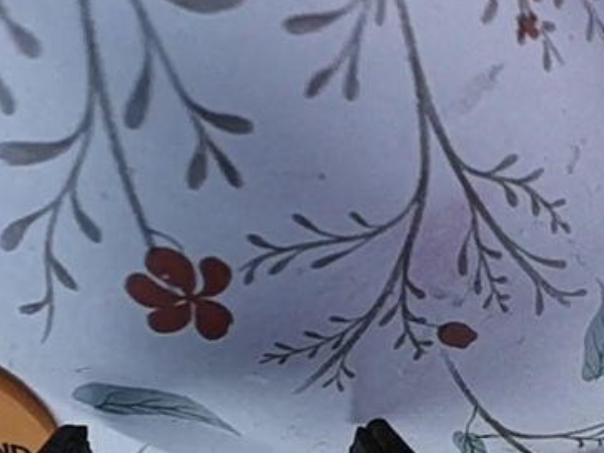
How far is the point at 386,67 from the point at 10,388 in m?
0.088

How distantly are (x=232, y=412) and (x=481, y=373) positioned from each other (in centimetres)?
4.8

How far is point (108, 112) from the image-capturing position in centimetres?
7.2

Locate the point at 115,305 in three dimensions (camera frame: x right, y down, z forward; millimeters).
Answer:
(-30, 13, 88)

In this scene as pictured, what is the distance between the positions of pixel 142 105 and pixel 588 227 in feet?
0.244

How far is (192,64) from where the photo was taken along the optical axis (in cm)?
7.0

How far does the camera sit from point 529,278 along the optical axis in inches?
3.68

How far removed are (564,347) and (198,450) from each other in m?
0.075

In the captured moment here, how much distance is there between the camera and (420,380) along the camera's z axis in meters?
0.103

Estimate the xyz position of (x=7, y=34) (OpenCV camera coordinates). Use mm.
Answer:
(-38, -25, 64)

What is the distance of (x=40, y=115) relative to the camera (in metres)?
0.071

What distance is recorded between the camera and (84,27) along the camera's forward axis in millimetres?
65

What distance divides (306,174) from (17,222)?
44mm

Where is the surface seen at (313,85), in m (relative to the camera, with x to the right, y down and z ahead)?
(0.002, -0.018, 0.073)

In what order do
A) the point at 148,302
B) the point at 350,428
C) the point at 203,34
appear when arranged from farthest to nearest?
the point at 350,428, the point at 148,302, the point at 203,34

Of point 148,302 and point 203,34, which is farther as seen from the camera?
point 148,302

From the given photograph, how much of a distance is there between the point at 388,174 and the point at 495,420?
66 mm

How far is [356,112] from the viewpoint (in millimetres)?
75

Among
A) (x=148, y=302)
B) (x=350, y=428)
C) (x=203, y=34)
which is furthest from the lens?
(x=350, y=428)

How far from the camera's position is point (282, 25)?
6.8 cm

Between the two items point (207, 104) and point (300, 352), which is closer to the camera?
point (207, 104)

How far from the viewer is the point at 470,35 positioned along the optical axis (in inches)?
2.81
